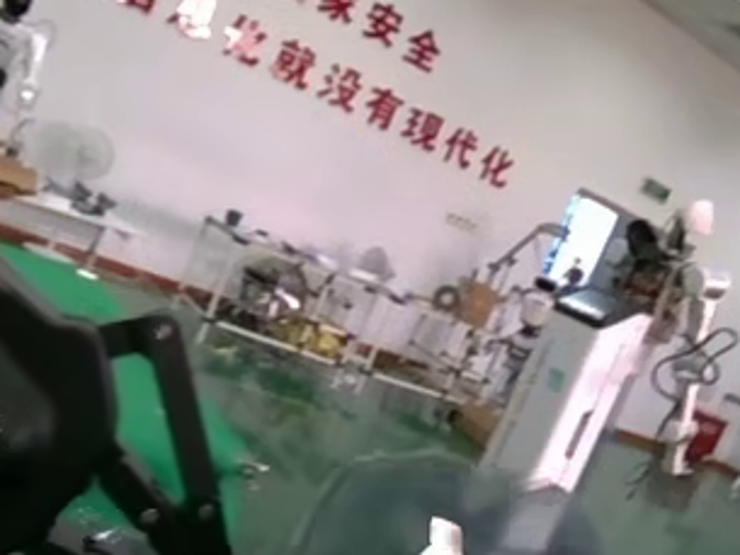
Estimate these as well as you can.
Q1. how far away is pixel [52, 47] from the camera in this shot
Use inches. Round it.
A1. 240 in

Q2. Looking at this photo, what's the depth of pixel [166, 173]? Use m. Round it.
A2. 6.46 m

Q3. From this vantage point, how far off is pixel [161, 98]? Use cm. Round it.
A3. 639 cm

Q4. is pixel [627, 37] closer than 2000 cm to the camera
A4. yes

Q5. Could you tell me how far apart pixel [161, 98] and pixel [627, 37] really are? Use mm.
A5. 3573 mm

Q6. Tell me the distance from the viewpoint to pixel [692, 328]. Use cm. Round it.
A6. 320 cm

